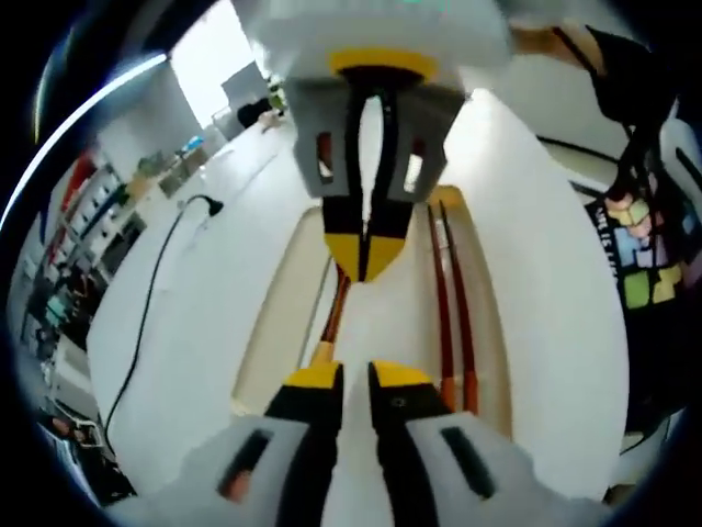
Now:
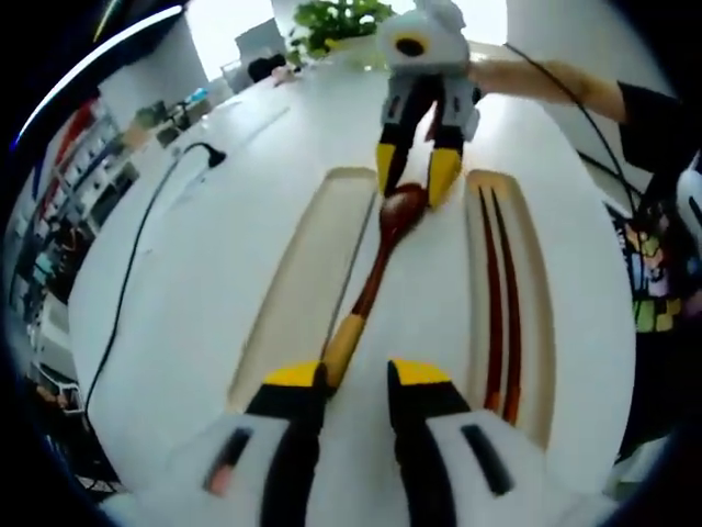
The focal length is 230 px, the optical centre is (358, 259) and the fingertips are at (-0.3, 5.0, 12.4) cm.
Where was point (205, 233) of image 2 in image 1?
[211, 272]
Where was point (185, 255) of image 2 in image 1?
[196, 291]
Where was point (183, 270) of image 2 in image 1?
[194, 304]
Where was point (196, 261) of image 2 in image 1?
[205, 295]
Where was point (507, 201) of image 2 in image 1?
[453, 210]
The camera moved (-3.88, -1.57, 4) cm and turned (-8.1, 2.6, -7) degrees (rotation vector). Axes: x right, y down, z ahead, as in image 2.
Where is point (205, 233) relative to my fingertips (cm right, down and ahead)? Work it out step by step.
Match in image 1: (211, 272)
Lens distortion: too large to triangulate
Depth: about 21.6 cm
Right of the camera: about -17.2 cm
Down from the camera: about -3.0 cm
From the fingertips = (right, down, depth) - fingertips = (-17.2, -3.0, 21.6) - (-0.3, 5.0, 12.4) = (-16.9, -8.0, 9.2) cm
Between the fingers? no
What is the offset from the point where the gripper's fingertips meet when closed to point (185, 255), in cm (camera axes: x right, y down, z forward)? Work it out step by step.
Match in image 1: (196, 291)
Lens distortion: too large to triangulate
Depth: about 20.4 cm
Right of the camera: about -19.3 cm
Down from the camera: about -0.5 cm
From the fingertips = (right, down, depth) - fingertips = (-19.3, -0.5, 20.4) - (-0.3, 5.0, 12.4) = (-19.0, -5.5, 8.0) cm
Between the fingers? no
